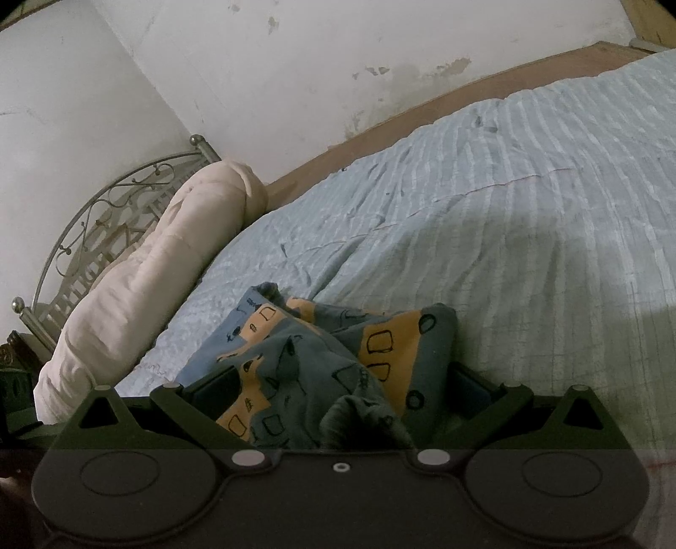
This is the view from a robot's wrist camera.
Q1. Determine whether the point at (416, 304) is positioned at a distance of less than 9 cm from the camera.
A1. no

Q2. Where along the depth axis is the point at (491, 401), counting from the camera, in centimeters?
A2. Roughly 9.2 cm from the viewpoint.

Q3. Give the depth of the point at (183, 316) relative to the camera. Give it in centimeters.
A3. Looks like 57.1 cm.

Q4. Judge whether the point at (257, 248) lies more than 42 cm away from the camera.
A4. yes

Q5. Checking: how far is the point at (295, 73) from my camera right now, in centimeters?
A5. Estimated at 122.5 cm.

